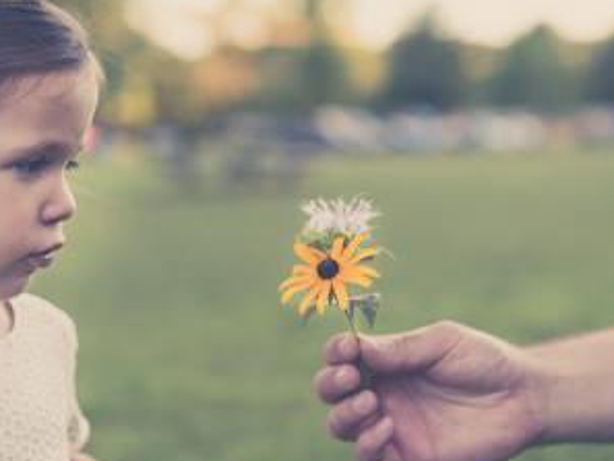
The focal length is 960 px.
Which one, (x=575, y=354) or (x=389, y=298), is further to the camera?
(x=389, y=298)

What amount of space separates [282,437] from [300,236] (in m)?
3.52

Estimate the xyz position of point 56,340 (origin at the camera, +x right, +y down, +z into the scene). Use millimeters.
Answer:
(-472, 212, 1897)

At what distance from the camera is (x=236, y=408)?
5.30m

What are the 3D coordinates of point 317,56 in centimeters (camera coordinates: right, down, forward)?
(50, -701, 3973)

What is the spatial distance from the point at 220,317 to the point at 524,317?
243cm

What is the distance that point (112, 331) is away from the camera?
739cm

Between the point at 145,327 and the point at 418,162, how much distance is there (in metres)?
28.2

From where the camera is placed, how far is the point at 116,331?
738cm

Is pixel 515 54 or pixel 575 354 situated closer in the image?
pixel 575 354

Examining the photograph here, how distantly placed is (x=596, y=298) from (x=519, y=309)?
75cm

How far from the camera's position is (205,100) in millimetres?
33242

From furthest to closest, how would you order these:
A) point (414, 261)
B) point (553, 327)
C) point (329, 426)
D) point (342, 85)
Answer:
1. point (342, 85)
2. point (414, 261)
3. point (553, 327)
4. point (329, 426)

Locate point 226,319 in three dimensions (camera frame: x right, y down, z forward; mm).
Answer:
(-619, 702, 7634)

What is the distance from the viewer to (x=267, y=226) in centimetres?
1435

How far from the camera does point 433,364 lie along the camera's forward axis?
1.66 m

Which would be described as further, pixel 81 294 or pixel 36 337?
pixel 81 294

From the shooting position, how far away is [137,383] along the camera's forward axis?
5.87 m

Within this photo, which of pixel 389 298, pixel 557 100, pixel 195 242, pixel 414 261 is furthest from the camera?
pixel 557 100

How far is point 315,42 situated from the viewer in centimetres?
3952

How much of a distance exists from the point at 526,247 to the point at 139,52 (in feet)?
63.3

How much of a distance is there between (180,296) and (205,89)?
25.6 metres

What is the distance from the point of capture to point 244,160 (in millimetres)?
20675
